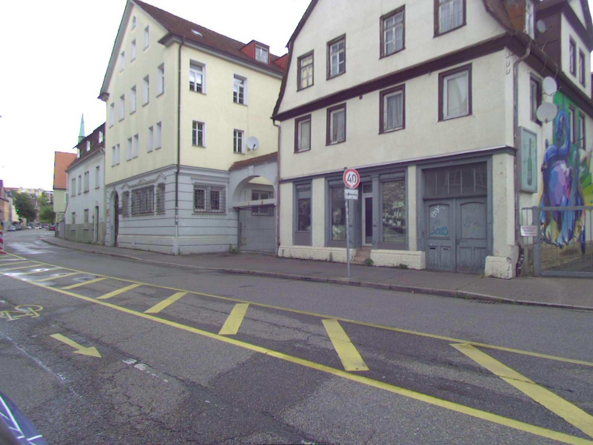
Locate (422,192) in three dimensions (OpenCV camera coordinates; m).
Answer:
(4.23, -0.98, 12.41)

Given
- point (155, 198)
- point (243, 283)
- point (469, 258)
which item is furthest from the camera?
point (155, 198)

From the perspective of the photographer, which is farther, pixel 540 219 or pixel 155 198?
pixel 155 198

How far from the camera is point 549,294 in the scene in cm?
827

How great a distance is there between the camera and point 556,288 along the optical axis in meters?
8.91

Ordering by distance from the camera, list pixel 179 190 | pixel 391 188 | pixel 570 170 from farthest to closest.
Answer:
pixel 179 190 > pixel 570 170 > pixel 391 188

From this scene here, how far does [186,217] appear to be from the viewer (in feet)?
63.9

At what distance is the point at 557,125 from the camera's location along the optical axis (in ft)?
44.7

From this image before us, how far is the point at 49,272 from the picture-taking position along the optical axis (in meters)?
12.7

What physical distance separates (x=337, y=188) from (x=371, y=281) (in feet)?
19.7

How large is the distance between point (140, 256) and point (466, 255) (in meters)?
15.4

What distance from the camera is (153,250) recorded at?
20.6 metres

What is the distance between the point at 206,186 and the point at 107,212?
1123 centimetres

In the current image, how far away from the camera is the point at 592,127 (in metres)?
17.1

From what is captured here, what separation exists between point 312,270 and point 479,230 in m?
5.46

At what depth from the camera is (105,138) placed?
30298mm

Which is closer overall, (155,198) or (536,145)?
(536,145)

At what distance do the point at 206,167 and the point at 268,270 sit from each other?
921 centimetres

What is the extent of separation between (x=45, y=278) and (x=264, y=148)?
14.1 meters

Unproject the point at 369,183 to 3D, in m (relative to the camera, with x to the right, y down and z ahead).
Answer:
(2.89, -1.52, 14.70)

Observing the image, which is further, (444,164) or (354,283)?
(444,164)

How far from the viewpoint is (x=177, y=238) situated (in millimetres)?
19020

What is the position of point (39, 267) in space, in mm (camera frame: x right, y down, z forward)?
(-9993, 1684, 14423)
